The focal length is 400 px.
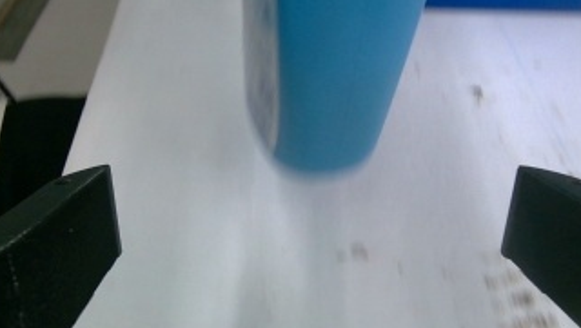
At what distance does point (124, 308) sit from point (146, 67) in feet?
0.526

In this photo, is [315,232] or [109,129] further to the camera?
[109,129]

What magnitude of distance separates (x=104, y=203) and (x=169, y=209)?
0.421ft

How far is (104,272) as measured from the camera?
0.086 metres

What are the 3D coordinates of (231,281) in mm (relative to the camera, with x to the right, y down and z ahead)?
(-29, 57, 192)

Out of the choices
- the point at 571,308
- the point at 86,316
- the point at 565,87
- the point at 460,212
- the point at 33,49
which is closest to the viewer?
the point at 571,308

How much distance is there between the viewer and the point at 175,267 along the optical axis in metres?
0.194

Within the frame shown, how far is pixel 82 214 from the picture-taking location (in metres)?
0.078

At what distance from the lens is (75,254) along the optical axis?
0.245 ft

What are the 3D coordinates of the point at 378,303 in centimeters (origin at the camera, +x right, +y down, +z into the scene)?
(4.2, 6.7, 19.1)

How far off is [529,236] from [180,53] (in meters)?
0.245

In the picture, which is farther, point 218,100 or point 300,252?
point 218,100

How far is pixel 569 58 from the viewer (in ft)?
0.952

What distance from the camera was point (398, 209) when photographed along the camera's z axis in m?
0.218

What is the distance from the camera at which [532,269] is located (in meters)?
0.091

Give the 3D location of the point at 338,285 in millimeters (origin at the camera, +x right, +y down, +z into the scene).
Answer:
(23, 59, 194)

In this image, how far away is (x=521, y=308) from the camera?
19.3 centimetres

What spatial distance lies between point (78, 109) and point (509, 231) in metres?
0.363

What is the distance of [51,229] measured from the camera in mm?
68

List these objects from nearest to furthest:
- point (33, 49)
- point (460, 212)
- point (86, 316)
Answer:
point (86, 316)
point (460, 212)
point (33, 49)

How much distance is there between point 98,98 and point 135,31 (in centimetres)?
6.7

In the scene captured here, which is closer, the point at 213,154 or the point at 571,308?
the point at 571,308

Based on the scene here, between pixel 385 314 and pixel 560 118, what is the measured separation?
17.7 cm
